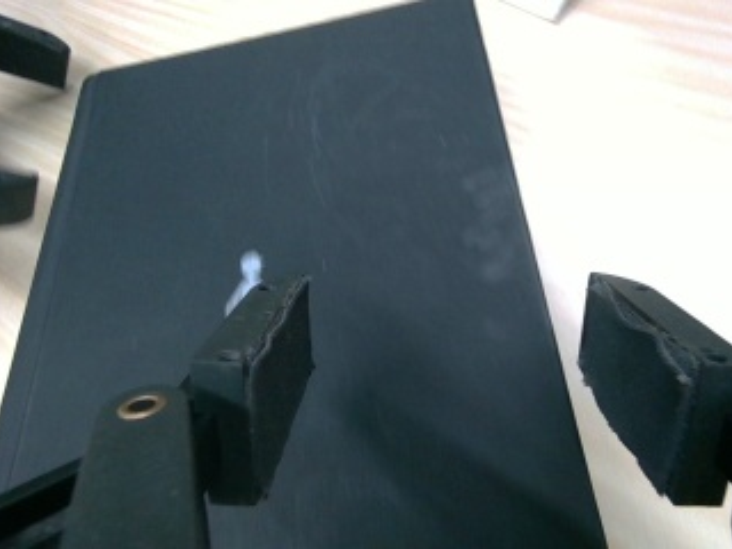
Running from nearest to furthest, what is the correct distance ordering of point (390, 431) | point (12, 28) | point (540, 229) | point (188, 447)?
point (188, 447) < point (390, 431) < point (540, 229) < point (12, 28)

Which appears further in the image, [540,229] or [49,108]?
[49,108]

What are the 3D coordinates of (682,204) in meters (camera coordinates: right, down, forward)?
(0.104, -0.023, 0.154)

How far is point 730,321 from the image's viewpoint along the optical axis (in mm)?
136

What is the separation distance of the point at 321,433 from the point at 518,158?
0.118 m

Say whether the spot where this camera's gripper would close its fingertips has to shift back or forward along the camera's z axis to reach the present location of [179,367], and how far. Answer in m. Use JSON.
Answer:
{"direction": "forward", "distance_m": 0.024}

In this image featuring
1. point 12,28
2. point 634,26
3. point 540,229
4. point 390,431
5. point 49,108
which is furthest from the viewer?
point 49,108

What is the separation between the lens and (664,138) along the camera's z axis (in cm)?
16.6

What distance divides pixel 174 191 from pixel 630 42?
18.0cm

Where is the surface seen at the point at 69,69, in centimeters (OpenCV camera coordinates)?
(-14.9, -10.4, 26.2)

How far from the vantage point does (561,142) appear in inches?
6.90

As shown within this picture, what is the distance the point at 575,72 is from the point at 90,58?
235 mm

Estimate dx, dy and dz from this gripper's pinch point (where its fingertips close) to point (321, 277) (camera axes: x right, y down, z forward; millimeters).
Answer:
(-30, -5, 34)

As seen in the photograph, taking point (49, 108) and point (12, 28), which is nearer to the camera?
point (12, 28)

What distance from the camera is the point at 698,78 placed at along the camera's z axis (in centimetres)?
17.2

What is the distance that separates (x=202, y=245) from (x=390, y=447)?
0.088 m

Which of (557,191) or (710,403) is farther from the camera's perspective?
(557,191)

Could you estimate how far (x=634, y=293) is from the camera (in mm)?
83

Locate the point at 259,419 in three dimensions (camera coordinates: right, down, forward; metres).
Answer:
(-0.015, 0.020, 0.071)

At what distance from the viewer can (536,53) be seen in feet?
0.640

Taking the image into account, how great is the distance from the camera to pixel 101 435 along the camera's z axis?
6.0cm

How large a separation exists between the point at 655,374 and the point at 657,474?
1.5 cm

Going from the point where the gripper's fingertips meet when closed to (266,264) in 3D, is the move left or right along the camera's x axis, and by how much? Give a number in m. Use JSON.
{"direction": "left", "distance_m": 0.047}

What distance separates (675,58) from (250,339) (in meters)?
0.193

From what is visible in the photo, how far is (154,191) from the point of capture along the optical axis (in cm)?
17.3

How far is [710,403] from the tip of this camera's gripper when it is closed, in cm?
5.8

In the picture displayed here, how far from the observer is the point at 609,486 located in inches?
5.02
